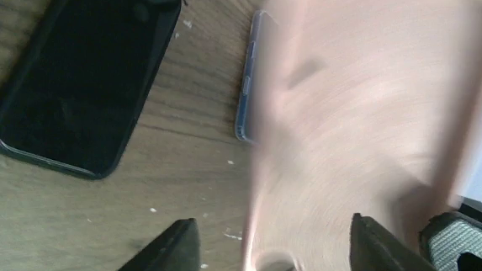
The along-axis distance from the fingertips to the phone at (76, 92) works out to 0.105 meters.
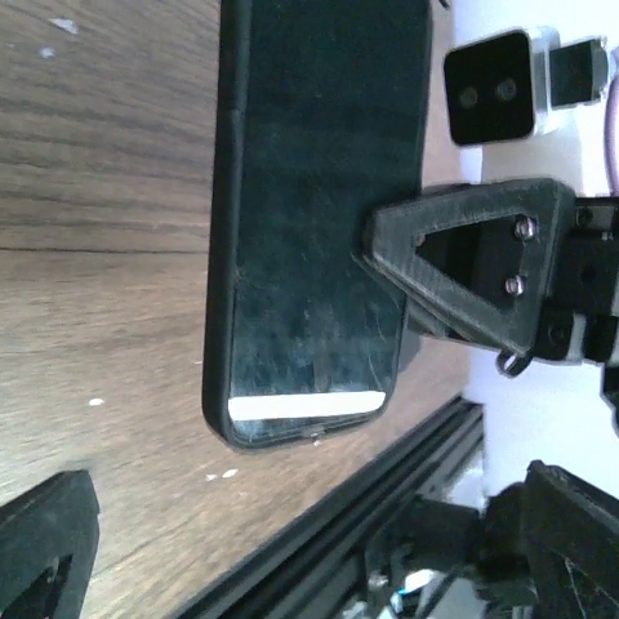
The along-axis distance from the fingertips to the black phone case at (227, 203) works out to 0.061 meters.
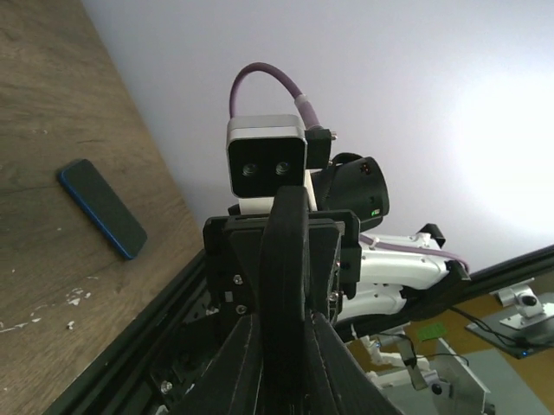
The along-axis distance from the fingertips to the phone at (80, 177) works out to 0.349 meters.
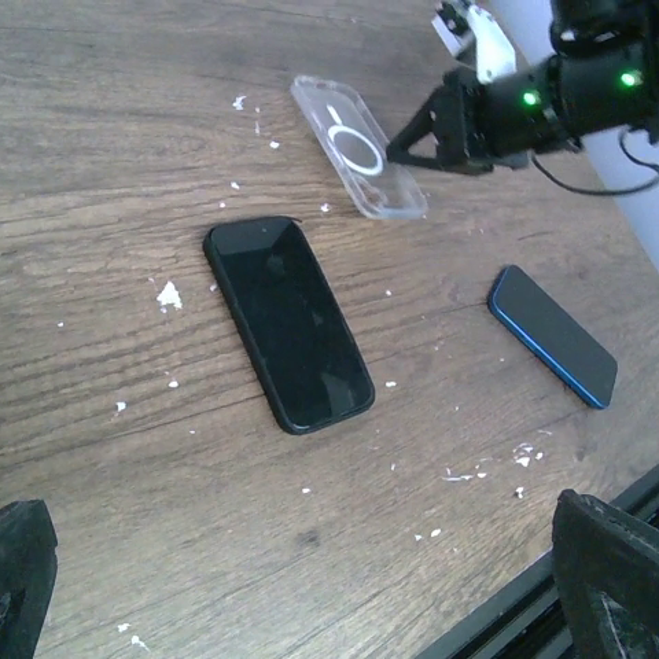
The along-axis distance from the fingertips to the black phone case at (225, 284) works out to 0.261 meters.
